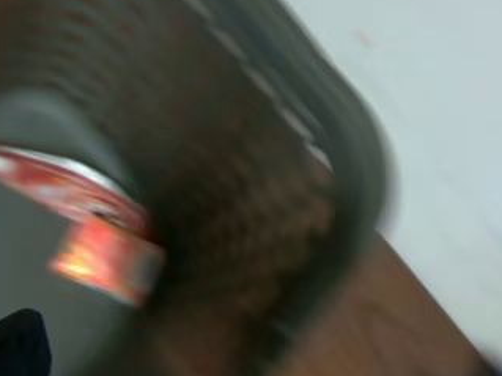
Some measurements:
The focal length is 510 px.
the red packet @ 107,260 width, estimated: 2.0 inches.
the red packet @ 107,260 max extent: 3.2 inches.
